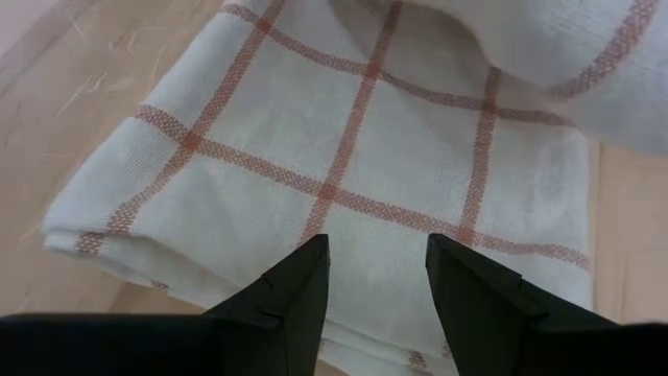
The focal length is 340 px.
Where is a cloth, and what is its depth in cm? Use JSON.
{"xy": [332, 121], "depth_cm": 15.7}
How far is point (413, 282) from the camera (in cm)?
13.5
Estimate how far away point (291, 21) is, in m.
0.173
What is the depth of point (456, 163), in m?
0.155
